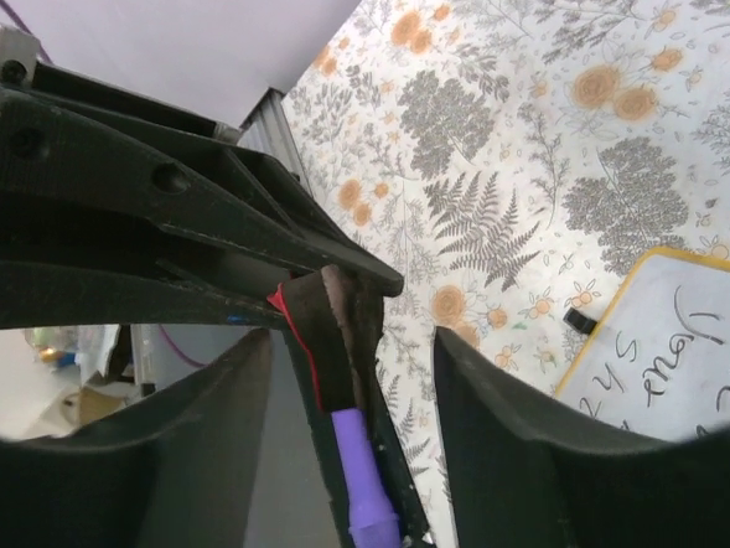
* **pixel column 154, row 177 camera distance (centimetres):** 13.3
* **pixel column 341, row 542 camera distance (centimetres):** 52.7
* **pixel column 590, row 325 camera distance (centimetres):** 37.3
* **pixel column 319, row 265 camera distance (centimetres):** 15.2
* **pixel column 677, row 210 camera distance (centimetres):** 36.7
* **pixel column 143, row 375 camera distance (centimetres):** 95.3
